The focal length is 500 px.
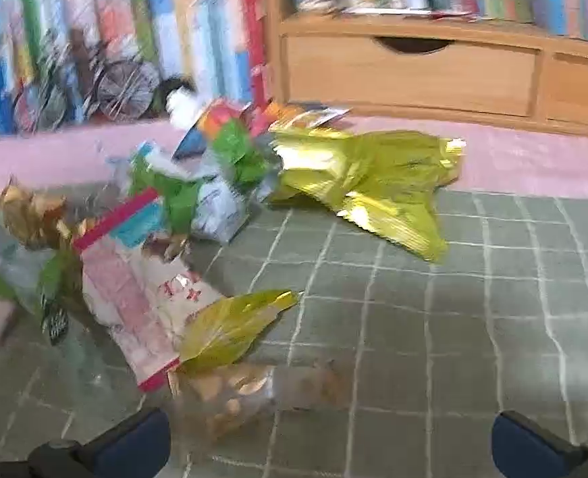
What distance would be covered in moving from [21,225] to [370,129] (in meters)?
0.28

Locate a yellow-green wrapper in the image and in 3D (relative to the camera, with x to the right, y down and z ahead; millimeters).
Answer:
(234, 324), at (-25, 35, 207)

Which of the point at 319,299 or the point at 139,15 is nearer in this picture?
the point at 319,299

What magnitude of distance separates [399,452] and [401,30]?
1.192 feet

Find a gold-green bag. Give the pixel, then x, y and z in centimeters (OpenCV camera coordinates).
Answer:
[376,181], at (4.3, -3.1, 26.2)

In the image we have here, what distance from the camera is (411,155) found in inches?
10.96

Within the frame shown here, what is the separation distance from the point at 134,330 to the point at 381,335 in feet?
0.35

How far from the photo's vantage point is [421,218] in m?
0.26

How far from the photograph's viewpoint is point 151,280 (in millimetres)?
207

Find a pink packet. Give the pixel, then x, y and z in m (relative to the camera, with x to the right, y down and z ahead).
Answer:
(134, 293), at (-0.067, 0.022, 0.202)

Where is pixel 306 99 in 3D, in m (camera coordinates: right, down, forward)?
(0.011, -0.131, 0.461)

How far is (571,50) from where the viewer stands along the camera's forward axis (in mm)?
376

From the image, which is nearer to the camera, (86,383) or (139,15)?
(86,383)

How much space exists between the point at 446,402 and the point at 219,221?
0.16 m

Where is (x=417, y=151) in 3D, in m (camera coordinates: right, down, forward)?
(0.070, -0.051, 0.281)

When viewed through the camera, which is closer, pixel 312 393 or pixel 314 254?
pixel 312 393

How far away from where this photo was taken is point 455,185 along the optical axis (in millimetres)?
325

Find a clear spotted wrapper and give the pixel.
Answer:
(262,393)

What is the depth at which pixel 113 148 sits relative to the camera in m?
0.43

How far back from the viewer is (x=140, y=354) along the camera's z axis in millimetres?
211

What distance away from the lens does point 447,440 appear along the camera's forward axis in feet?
0.55
